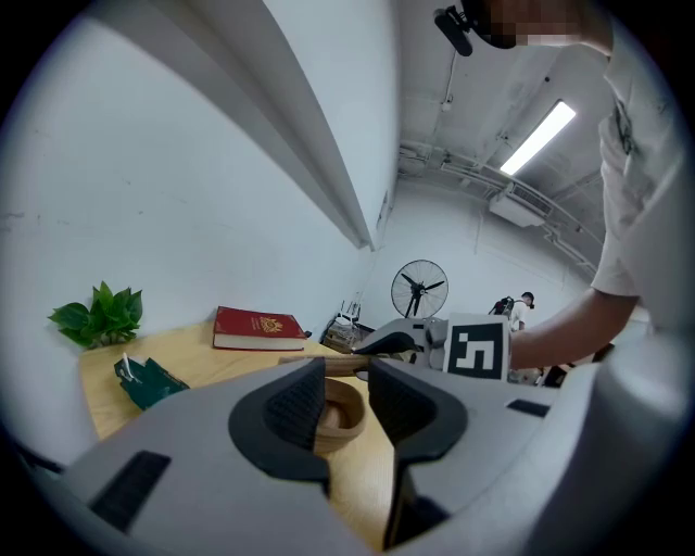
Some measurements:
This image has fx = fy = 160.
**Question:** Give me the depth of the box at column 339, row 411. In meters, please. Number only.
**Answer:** 0.30

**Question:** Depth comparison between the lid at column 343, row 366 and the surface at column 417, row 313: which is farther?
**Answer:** surface at column 417, row 313

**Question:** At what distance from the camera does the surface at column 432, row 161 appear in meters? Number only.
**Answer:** 2.23

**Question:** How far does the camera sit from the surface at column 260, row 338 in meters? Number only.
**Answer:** 0.43

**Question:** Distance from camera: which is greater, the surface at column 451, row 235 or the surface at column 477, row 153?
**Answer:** surface at column 451, row 235

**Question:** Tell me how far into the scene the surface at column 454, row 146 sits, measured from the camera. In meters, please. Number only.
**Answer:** 1.86

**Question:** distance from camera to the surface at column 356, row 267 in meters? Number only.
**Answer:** 2.61

